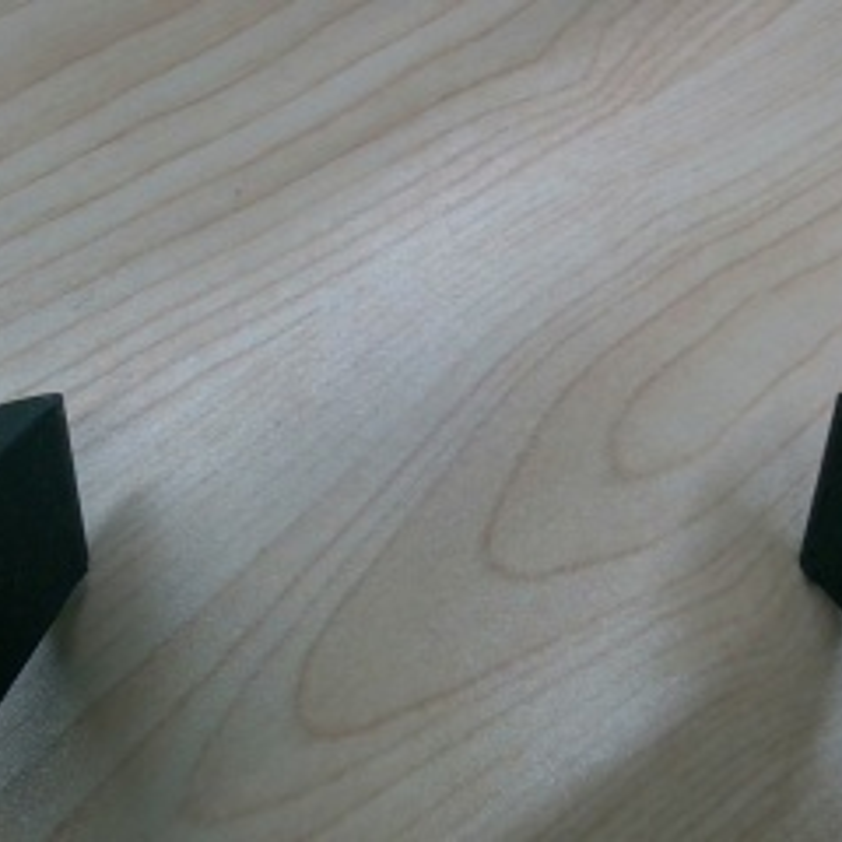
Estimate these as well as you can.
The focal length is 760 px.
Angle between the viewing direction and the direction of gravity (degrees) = 25 deg
